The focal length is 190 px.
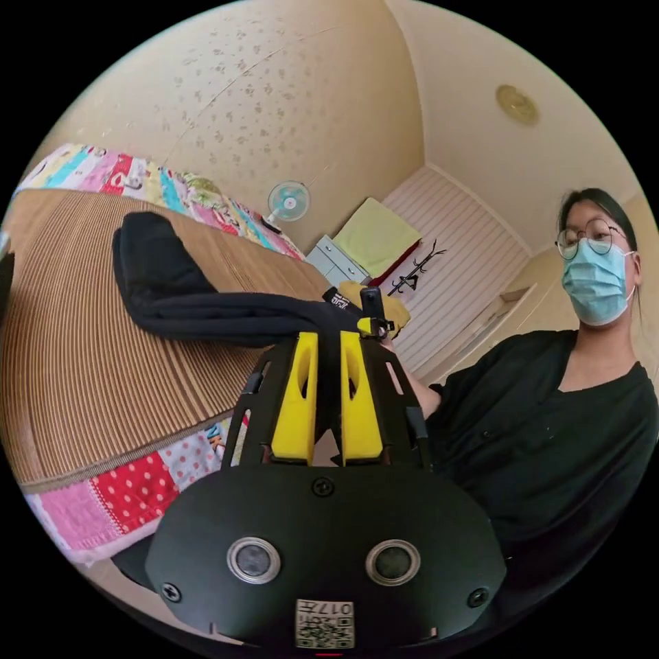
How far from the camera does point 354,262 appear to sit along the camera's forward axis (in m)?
2.675

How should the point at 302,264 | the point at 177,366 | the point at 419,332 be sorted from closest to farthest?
the point at 177,366 → the point at 302,264 → the point at 419,332

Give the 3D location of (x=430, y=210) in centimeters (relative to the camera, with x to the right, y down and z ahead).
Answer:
(166.9, -215.3, 262.4)

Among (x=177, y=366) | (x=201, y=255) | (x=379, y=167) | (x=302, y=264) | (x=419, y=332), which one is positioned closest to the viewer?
(x=177, y=366)

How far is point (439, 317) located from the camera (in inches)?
115.69

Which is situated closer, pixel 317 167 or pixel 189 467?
pixel 189 467

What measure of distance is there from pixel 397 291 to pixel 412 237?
895mm

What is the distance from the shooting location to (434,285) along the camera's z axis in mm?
2856

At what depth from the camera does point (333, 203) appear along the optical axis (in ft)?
7.756

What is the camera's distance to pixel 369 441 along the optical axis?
6.6 cm

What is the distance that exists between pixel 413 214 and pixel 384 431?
11.996ft

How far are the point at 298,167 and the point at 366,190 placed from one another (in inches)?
51.91

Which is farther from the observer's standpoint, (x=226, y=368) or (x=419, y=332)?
(x=419, y=332)

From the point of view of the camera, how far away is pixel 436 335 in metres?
3.007

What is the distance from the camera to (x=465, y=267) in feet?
8.645

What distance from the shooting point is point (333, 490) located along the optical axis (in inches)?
1.81

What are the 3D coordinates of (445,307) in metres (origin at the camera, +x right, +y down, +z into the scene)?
(1.879, -0.505, 2.872)

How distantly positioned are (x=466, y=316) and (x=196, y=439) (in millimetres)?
3577

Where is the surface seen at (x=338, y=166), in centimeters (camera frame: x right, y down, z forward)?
(8.1, -212.6, 185.6)

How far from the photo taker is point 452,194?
2.444 metres

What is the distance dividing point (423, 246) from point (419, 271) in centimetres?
43.6

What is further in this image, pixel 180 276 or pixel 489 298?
pixel 489 298

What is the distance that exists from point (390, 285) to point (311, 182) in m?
1.949
